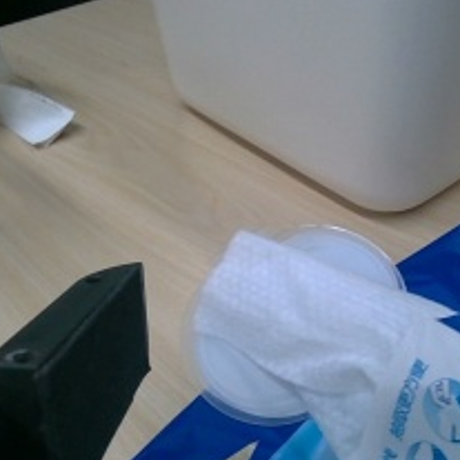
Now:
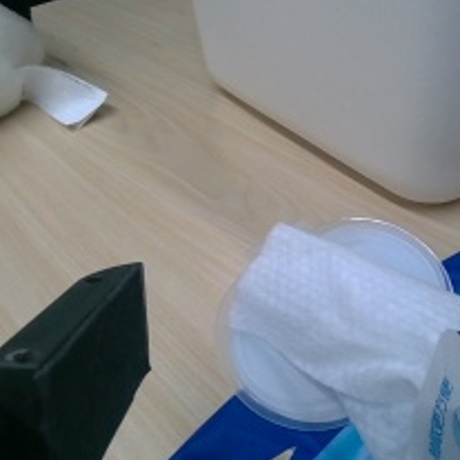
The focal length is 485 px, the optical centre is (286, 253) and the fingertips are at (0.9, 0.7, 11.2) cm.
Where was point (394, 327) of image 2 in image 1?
[347, 322]
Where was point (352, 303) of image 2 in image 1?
[309, 302]
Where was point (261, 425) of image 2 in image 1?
[225, 422]
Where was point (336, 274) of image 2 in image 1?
[294, 276]
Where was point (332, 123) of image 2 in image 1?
[292, 137]
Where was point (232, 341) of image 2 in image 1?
[197, 343]
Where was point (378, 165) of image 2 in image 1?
[339, 177]
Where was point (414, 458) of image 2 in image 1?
[369, 444]
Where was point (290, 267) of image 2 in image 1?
[251, 271]
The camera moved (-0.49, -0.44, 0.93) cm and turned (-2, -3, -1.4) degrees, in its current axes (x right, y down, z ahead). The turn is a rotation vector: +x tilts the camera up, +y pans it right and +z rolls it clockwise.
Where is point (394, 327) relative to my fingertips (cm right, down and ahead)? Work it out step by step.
Same point in image 1: (347, 322)
Lens distortion: small
With the camera's turn undone = (347, 322) rotated by (2, 3, 1.4) degrees = (371, 307)
Shift in x = 371 - 394 = -23 px
Pixels from centre = 371 - 286 = 85 px
Depth = (focal length * move right - pixels from centre * move ahead) / shift = (485 * (-0.49) - 85 * 0.93) / (-23) = (-237.65 - 79.05) / (-23) = -316.7 / (-23) = 13.8 cm
Right of the camera = (x - centre x) * depth / focal length = (394 - 286) * 13.8 / 485 = 3.1 cm
Down from the camera = (y - centre y) * depth / focal length = (327 - 253) * 13.8 / 485 = 2.1 cm
Offset = (right, down, depth) - fingertips = (3.1, 2.1, 13.8) - (0.9, 0.7, 11.2) = (2.2, 1.4, 2.6) cm
Would the fingertips close on that exact spot? no
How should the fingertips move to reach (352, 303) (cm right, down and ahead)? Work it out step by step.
Same point in image 1: (309, 302)
Lens distortion: small
With the camera's turn undone = (309, 302) rotated by (2, 3, 1.4) degrees = (333, 286)
Shift in x = 333 - 352 = -19 px
Pixels from centre = 333 - 286 = 47 px
Depth = (focal length * move right - pixels from centre * move ahead) / shift = (485 * (-0.49) - 47 * 0.93) / (-19) = (-237.65 - 43.71) / (-19) = -281.36 / (-19) = 14.8 cm
Right of the camera = (x - centre x) * depth / focal length = (352 - 286) * 14.8 / 485 = 2.0 cm
Down from the camera = (y - centre y) * depth / focal length = (303 - 253) * 14.8 / 485 = 1.5 cm
Offset = (right, down, depth) - fingertips = (2.0, 1.5, 14.8) - (0.9, 0.7, 11.2) = (1.1, 0.8, 3.6) cm
Would the fingertips close on that exact spot? no
